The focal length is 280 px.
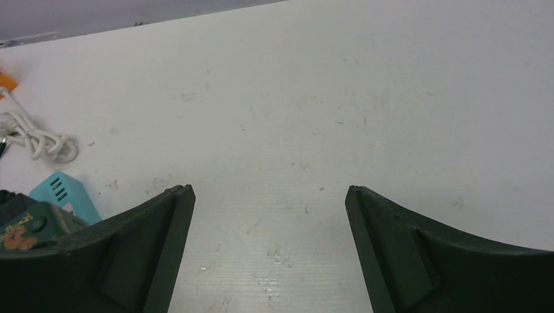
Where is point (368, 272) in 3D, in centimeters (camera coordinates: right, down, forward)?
(3.9, 4.9, 11.8)

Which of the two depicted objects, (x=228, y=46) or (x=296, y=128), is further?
(x=228, y=46)

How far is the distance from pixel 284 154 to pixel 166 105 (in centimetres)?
20.9

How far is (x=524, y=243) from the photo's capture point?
9.57 inches

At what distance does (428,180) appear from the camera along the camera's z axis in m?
0.289

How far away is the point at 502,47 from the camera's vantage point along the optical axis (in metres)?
0.354

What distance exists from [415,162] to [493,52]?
19.2cm

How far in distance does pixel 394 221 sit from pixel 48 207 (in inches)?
12.03

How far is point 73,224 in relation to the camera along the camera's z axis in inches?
10.76

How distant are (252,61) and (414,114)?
24.5 centimetres

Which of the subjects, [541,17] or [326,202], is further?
[541,17]

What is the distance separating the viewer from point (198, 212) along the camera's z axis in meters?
0.325

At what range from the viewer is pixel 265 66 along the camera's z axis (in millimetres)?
426

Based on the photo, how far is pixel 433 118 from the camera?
1.060 ft

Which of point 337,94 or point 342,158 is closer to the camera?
point 342,158

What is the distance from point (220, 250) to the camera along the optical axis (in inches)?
11.72

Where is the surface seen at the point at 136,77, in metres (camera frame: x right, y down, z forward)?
(-0.236, -0.133, 0.480)

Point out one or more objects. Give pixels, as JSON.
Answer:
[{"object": "orange socket", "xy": [3, 81]}]
